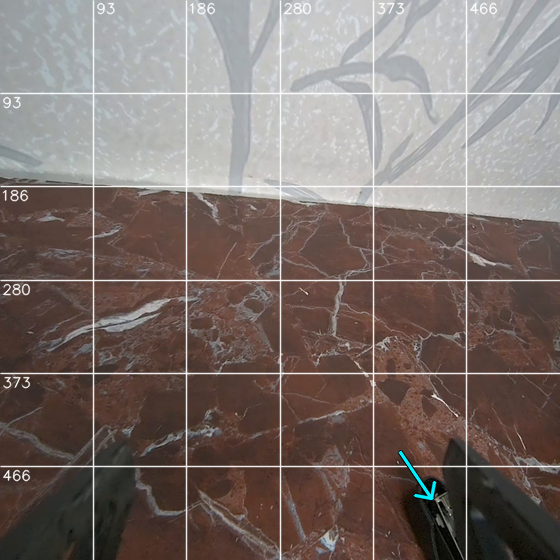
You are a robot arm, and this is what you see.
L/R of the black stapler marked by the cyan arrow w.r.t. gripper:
right
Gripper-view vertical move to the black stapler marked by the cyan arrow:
down
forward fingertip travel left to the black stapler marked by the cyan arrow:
6.6 cm
